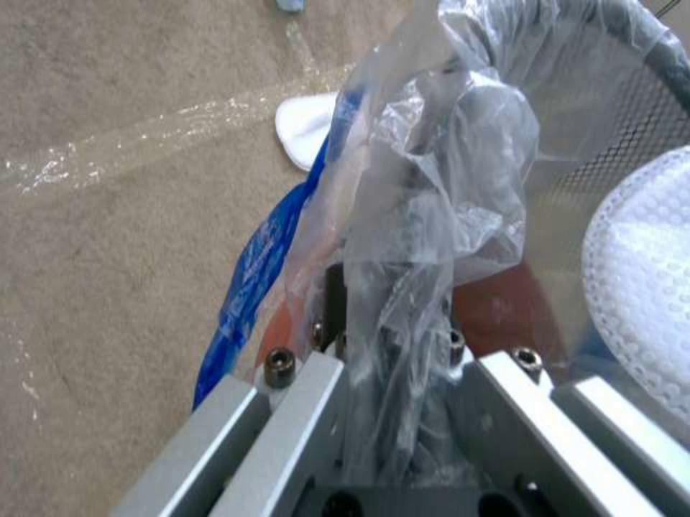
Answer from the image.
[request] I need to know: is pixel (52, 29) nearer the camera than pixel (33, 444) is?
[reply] no
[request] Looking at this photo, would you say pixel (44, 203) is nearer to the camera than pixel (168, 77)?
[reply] yes
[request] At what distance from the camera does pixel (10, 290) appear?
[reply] From the lens, pixel (10, 290) is about 32.2 cm away.
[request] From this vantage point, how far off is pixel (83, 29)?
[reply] The distance between the lens and pixel (83, 29) is 43.0 cm.
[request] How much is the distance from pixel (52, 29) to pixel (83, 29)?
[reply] As the crow flies, pixel (52, 29) to pixel (83, 29) is 3.2 cm.
